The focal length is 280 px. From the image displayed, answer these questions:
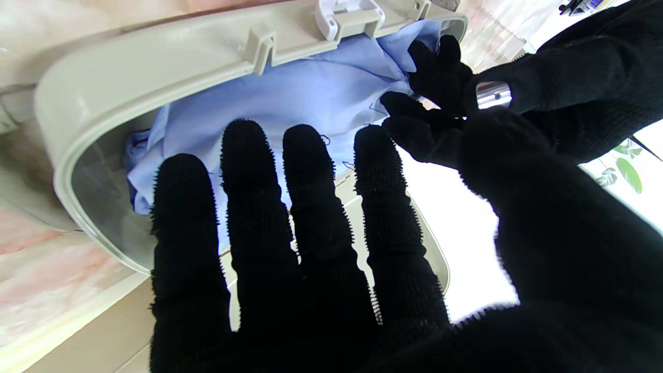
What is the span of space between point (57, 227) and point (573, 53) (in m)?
0.303

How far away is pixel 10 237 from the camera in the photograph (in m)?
0.188

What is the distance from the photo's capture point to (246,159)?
95 millimetres

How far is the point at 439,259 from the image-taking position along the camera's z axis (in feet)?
1.351

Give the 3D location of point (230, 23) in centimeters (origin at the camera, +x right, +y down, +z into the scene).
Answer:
(-4.6, -7.2, 12.4)

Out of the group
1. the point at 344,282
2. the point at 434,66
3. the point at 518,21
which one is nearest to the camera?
the point at 344,282

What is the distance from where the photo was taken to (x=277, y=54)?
125 mm

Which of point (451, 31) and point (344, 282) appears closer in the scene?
point (344, 282)

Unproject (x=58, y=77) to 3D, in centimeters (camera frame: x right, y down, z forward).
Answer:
(-9.9, -3.9, 10.0)

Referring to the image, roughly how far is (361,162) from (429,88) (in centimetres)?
10.9

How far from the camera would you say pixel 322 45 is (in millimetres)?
135

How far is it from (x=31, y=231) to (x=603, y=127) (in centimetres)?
35.7

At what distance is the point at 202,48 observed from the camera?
0.379ft

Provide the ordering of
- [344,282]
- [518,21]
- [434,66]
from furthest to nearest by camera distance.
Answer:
[518,21] > [434,66] > [344,282]

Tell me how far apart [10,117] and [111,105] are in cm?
7.4

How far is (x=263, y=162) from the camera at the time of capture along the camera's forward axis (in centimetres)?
9.7

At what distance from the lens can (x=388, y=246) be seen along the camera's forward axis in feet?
0.337

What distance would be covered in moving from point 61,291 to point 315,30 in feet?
1.110

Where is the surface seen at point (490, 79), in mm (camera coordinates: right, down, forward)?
(65, -45, 117)

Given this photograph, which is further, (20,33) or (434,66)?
(434,66)

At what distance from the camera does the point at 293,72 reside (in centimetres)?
14.0

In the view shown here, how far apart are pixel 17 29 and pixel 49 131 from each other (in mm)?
53

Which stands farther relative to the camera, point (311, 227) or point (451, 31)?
point (451, 31)
